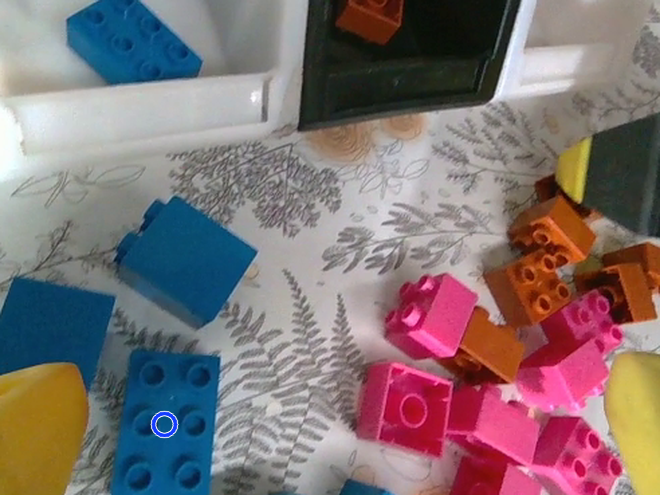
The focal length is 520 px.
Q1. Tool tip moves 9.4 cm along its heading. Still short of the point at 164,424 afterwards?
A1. No.

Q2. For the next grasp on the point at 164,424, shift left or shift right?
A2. Left.

